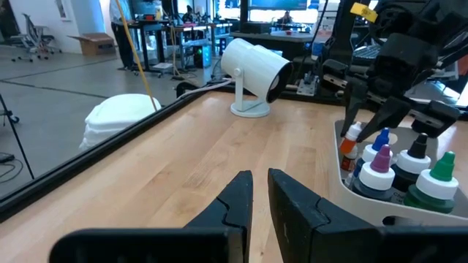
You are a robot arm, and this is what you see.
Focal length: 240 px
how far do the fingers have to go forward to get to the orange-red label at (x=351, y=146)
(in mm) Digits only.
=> 209
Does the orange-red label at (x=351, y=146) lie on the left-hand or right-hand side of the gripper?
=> right
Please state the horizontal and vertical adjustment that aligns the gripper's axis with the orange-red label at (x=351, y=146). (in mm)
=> right by 151; down by 74
